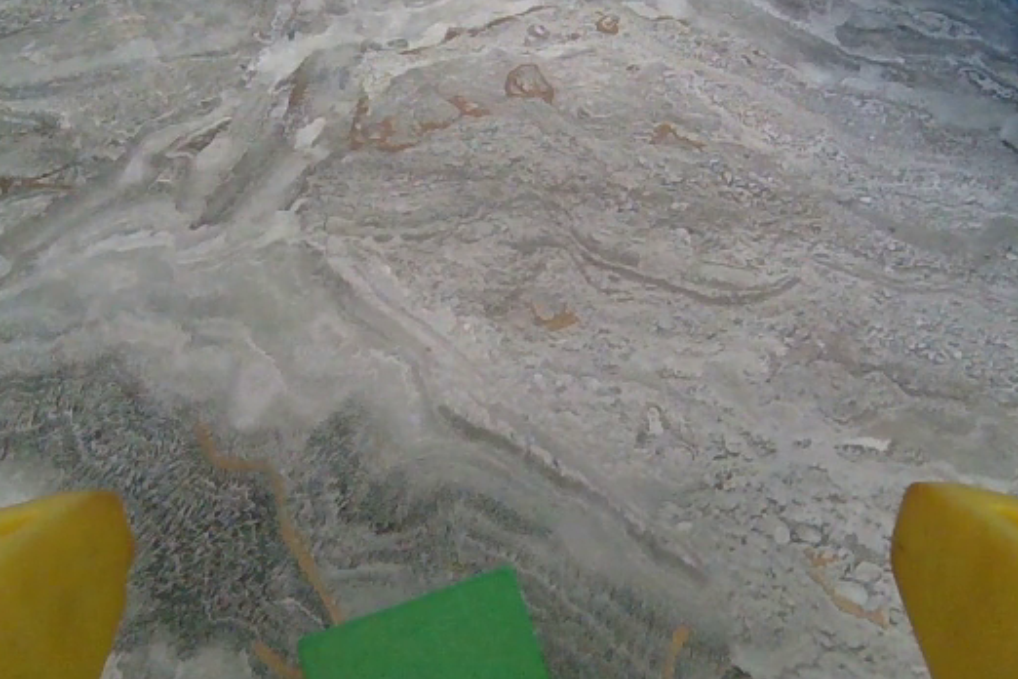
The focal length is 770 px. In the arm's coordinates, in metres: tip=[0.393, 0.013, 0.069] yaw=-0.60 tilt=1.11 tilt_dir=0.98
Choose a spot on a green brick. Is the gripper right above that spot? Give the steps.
Green brick: pixel (430, 654)
Where the gripper would land: (509, 575)
Error right in the picture: about -0.011 m
Error up in the picture: about -0.011 m
Picture right, in the arm's axes = (cos(yaw), sin(yaw)) = (cos(-0.60), sin(-0.60)) = (0.825, -0.565)
Picture up, in the arm's axes = (-sin(yaw), cos(yaw)) = (0.565, 0.825)
Move = error right * picture right + error up * picture up = -0.011 * (0.825, -0.565) + (-0.011) * (0.565, 0.825) = (-0.015, -0.003) m
New position = tip + move = (0.393, 0.013) + (-0.015, -0.003) = (0.378, 0.010) m
Length of the move = sqrt((-0.015)^2 + (-0.003)^2) = 0.015 m
Lined up (within 0.02 m)? 0.015 < 0.02, so yes
